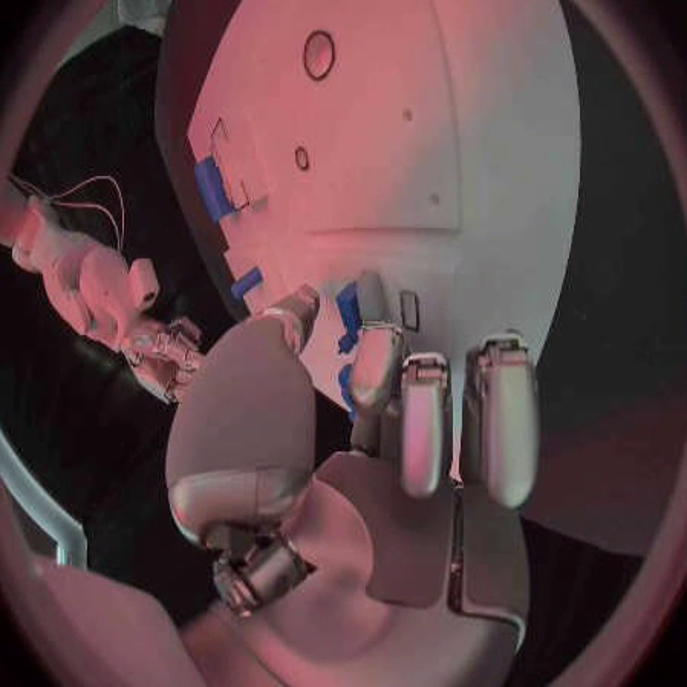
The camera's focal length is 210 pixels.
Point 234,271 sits 11.9 inches from the camera.
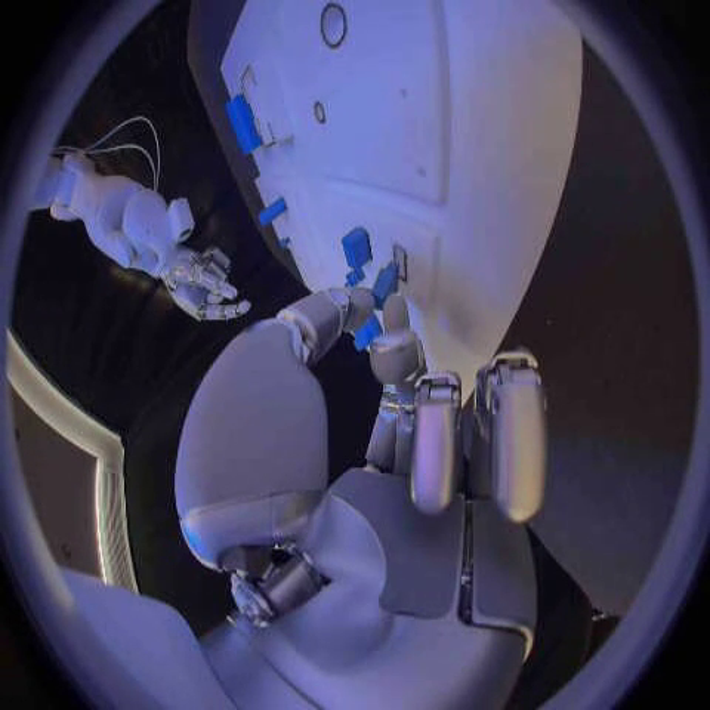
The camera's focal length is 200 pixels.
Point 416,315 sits 6.2 inches from the camera.
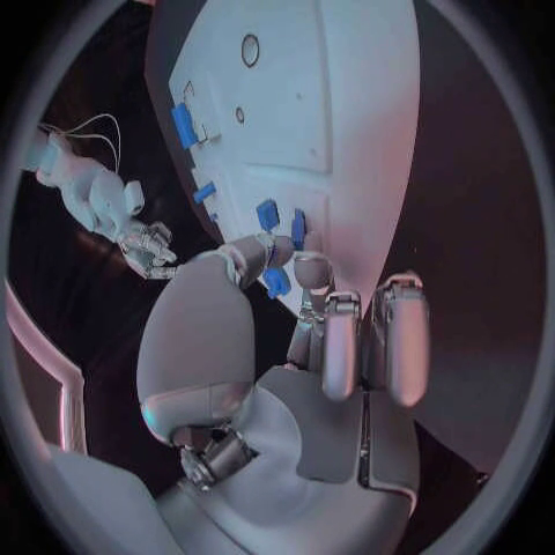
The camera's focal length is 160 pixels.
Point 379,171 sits 2.9 inches from the camera.
